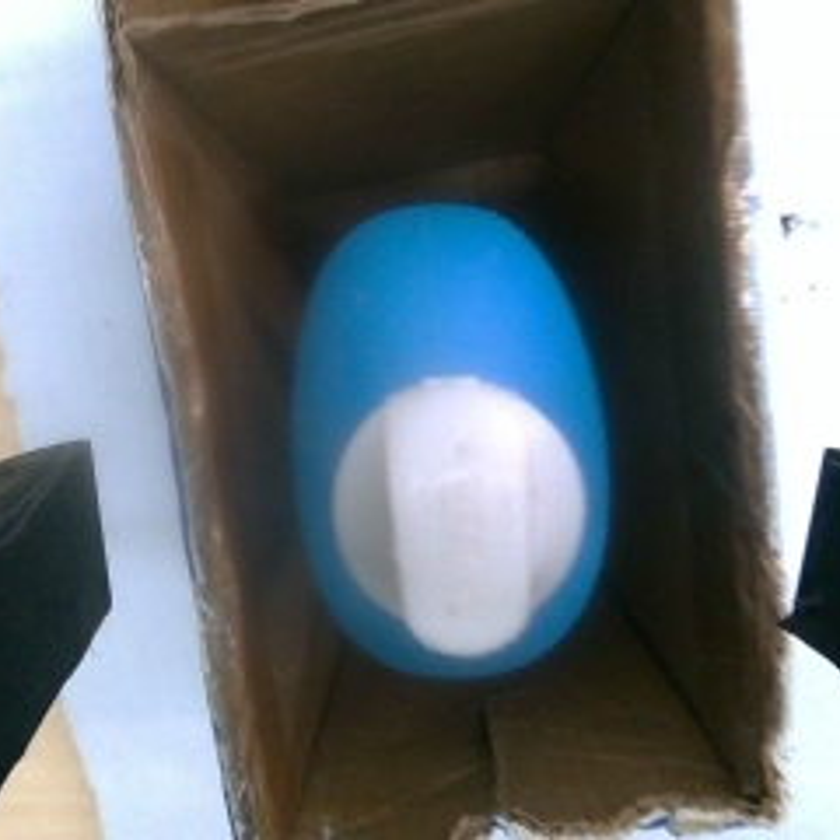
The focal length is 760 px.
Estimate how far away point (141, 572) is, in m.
0.310
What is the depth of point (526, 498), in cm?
9.1
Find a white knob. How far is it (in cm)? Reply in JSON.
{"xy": [463, 516], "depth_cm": 9.0}
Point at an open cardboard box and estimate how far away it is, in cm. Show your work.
Location: (208, 421)
Endpoints: (173, 435), (756, 388)
Size in pixels = sqrt((756 - 173)^2 + (435 - 388)^2) = 585 px
True size ≈ 9.8 cm
Distance from the camera = focal length * true size / size in pixels = 760 * 9.8 / 585 = 12.7 cm
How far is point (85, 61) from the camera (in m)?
0.293
